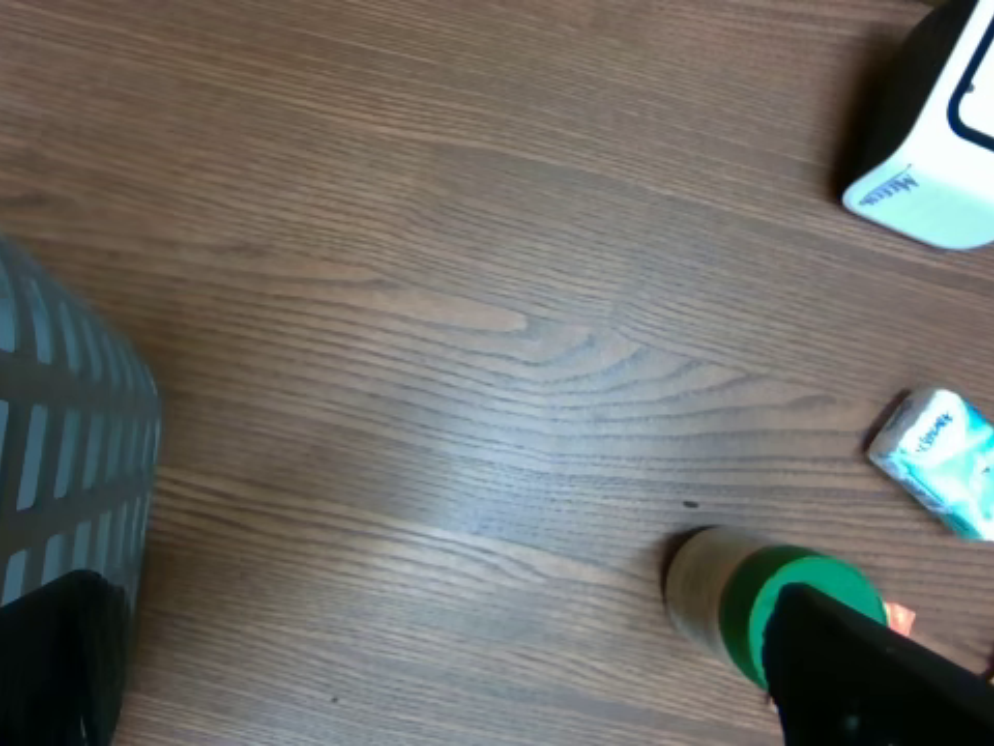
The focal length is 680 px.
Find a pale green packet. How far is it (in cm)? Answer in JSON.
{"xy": [939, 448], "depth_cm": 36.2}
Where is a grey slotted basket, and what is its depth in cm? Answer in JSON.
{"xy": [27, 525], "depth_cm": 17.3}
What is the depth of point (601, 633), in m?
0.363
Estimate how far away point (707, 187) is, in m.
0.390
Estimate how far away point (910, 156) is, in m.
0.344
